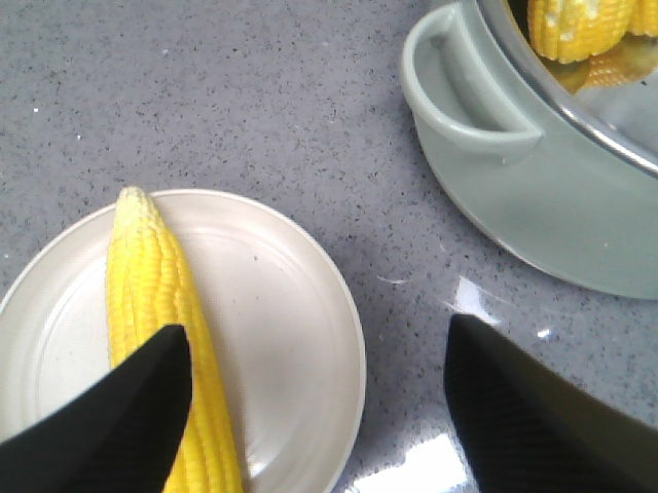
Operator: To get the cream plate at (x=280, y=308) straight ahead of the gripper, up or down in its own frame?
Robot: It's down.
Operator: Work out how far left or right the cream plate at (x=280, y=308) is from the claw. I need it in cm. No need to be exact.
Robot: 2 cm left, roughly.
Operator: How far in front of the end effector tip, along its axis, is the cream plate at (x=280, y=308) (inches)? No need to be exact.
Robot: Looks like 6 in.
